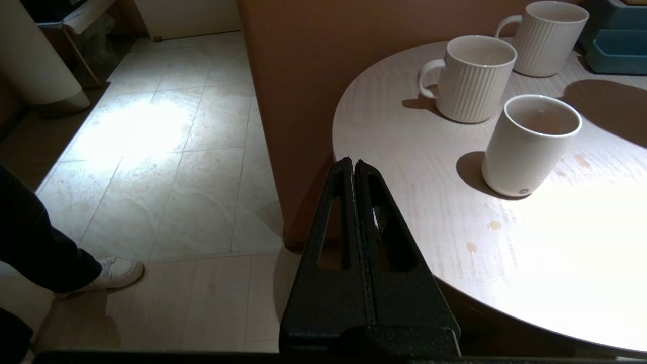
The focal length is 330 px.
Prompt: Say the depth of the spot at pixel (255, 280). (in centimetres)
Response: 109.4 cm

Prompt: Compute the depth of the spot at pixel (20, 306) in camera coordinates. (in centimetres)
Response: 106.7 cm

Prompt: How far is the spot at pixel (172, 143) from me, looking through this camera? (in centimetres)
Response: 154.0 cm

Prompt: From the camera, how far is the spot at pixel (162, 295)? (in centimetres)
Response: 107.2 cm

Prompt: Is the spot at pixel (247, 309) further back in the scene than the spot at pixel (257, 186)?
Response: no

Prompt: Give me the depth of the spot at pixel (63, 131). (in centimetres)
Response: 160.8 cm

Prompt: Can you measure the spot at pixel (162, 295) to the spot at pixel (172, 143)? (in centimetres)
Response: 75.2 cm

